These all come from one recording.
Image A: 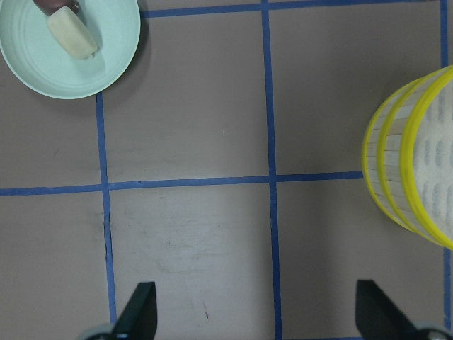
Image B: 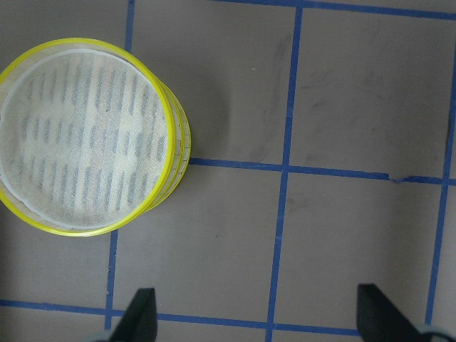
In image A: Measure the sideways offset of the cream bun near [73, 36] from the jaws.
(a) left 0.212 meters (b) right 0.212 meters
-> (a)
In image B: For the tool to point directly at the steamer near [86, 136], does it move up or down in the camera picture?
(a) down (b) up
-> (b)
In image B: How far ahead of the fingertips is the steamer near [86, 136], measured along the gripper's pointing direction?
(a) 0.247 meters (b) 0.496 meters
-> (a)
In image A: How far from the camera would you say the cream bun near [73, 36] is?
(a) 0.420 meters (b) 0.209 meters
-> (a)
